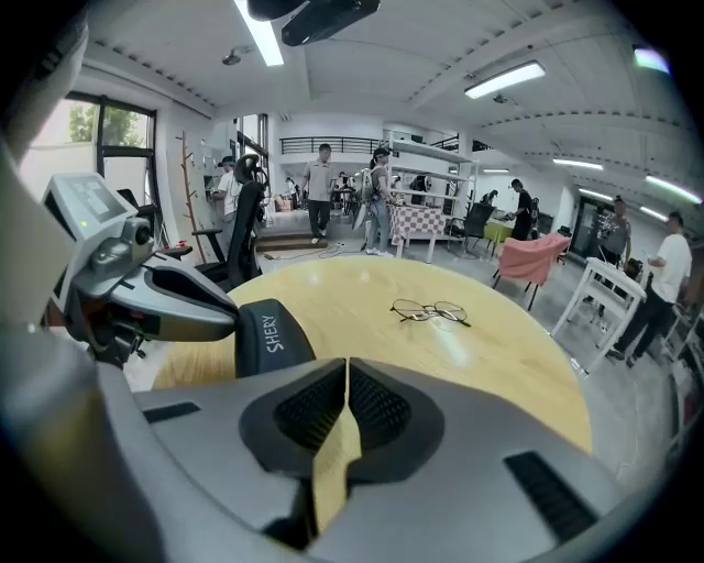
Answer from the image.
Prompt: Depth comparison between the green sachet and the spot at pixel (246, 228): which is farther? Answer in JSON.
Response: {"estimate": null}

Prompt: Estimate the camera's range to the spot at pixel (469, 222). (Unit: m) Roughly is fine. Answer in JSON.
Response: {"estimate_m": 2.3}

